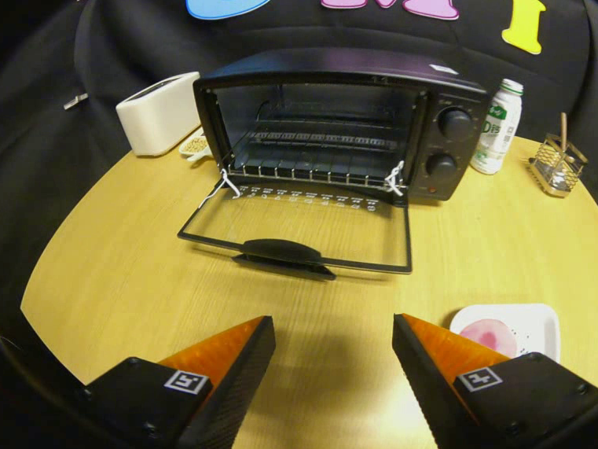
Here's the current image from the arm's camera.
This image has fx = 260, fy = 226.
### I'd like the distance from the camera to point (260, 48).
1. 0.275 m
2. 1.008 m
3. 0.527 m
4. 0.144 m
3. 0.527 m

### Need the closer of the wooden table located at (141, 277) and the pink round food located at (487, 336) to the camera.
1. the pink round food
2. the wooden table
1. the pink round food

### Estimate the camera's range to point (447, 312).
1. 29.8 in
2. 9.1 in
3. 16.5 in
2. 9.1 in

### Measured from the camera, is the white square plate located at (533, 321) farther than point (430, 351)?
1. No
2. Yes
2. Yes

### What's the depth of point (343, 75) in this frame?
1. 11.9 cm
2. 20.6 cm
2. 20.6 cm

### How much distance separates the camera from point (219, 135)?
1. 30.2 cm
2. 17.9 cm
1. 30.2 cm

